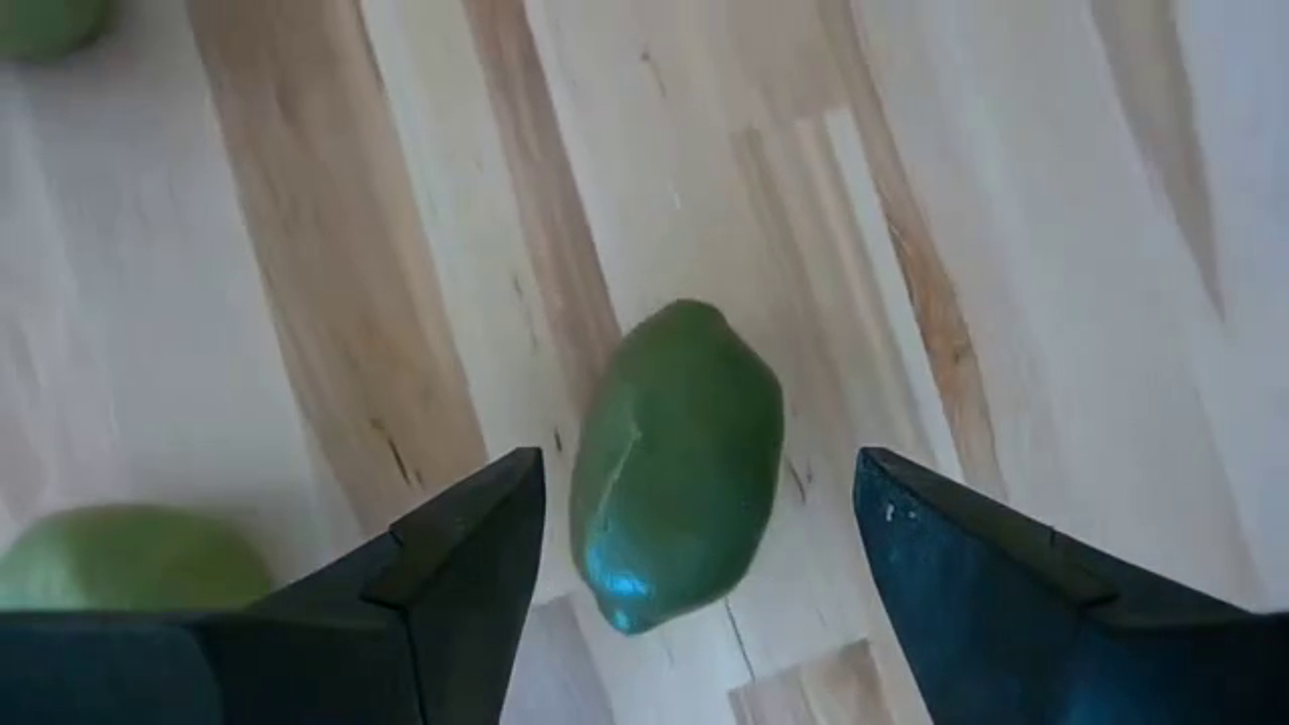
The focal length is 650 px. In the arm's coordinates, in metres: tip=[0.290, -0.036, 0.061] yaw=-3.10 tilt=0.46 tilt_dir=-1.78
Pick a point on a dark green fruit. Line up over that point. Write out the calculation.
Dark green fruit: at (681, 429)
Spot straight below the gripper: (683, 471)
Gap right in the picture: about 0.000 m
Gap up in the picture: about 0.009 m
Picture right, in the arm's axes = (cos(yaw), sin(yaw)) = (cos(-3.10), sin(-3.10)) = (-0.999, -0.042)
Picture up, in the arm's axes = (-sin(yaw), cos(yaw)) = (0.042, -0.999)
Move = gap right * picture right + gap up * picture up = 0.000 * (-0.999, -0.042) + 0.009 * (0.042, -0.999) = (0.000, -0.009) m
Goal = tip + move = (0.290, -0.036) + (0.000, -0.009) = (0.290, -0.045) m
Length of the move = sqrt(0.000^2 + (-0.009)^2) = 0.009 m
Lined up before the move (within 0.02 m)? 0.009 < 0.02, so yes
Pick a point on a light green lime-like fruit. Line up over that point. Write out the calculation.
Light green lime-like fruit: at (105, 556)
Spot straight below the gripper: (683, 471)
Gap right in the picture: about -0.119 m
Gap up in the picture: about -0.017 m
Picture right, in the arm's axes = (cos(yaw), sin(yaw)) = (cos(-3.10), sin(-3.10)) = (-0.999, -0.042)
Picture up, in the arm's axes = (-sin(yaw), cos(yaw)) = (0.042, -0.999)
Move = gap right * picture right + gap up * picture up = -0.119 * (-0.999, -0.042) + (-0.017) * (0.042, -0.999) = (0.118, 0.022) m
Goal = tip + move = (0.290, -0.036) + (0.118, 0.022) = (0.408, -0.014) m
Length of the move = sqrt(0.118^2 + 0.022^2) = 0.120 m
Lined up before the move (within 0.02 m)? 0.120 >= 0.02, so no
